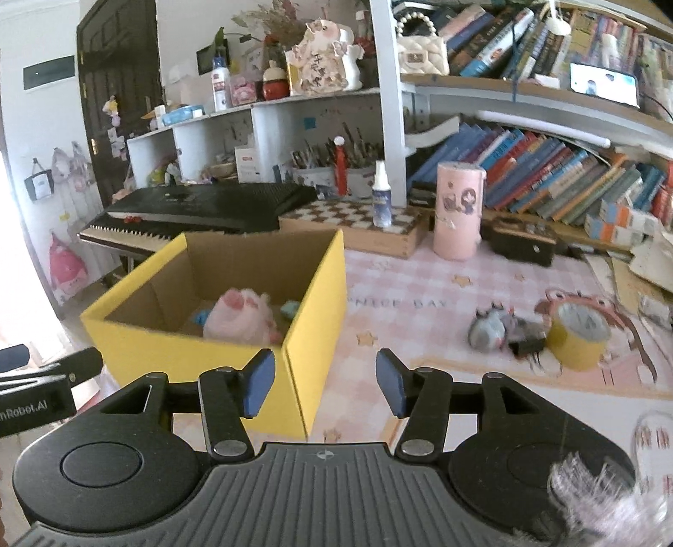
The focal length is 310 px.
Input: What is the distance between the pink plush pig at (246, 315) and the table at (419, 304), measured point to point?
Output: approximately 240 millimeters
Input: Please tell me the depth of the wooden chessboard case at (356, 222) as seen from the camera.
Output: approximately 602 millimeters
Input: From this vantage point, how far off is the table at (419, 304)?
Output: approximately 435 millimeters
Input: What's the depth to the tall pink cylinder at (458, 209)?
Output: approximately 494 millimeters
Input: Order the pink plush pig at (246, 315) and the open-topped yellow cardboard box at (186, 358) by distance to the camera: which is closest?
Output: the open-topped yellow cardboard box
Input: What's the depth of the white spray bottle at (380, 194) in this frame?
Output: approximately 537 millimeters
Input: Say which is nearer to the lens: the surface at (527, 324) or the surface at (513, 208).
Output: the surface at (527, 324)
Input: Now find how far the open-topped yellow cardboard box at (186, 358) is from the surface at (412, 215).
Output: approximately 508 millimeters
